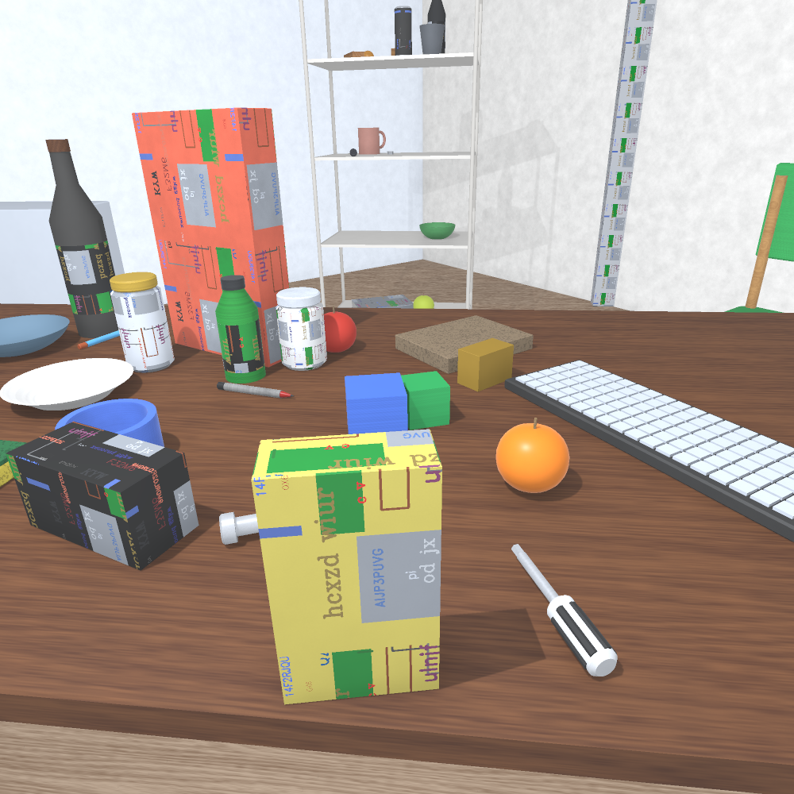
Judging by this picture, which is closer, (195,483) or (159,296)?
(195,483)

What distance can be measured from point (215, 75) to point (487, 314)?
307.5cm

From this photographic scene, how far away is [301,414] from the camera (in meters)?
0.691

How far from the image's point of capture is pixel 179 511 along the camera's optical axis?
0.474 meters

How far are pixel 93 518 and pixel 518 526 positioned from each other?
34.0cm

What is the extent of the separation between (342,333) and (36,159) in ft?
9.740

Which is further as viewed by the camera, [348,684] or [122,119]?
[122,119]

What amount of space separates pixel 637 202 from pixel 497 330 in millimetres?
2600

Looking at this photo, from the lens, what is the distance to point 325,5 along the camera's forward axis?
6.617ft

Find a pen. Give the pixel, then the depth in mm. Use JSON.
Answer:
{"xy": [252, 390], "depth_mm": 739}

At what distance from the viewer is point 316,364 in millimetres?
813

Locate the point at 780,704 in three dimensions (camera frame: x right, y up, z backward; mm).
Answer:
(222, -178, -336)

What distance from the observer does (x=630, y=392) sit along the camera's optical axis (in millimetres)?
688

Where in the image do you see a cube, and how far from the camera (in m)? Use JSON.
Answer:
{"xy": [426, 400], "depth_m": 0.639}

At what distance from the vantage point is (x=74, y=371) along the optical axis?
2.614ft

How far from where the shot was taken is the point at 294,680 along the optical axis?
13.14 inches

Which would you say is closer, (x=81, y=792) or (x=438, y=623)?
(x=438, y=623)

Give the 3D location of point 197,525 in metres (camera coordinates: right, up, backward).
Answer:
(-0.171, -0.110, -0.496)

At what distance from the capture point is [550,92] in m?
3.300
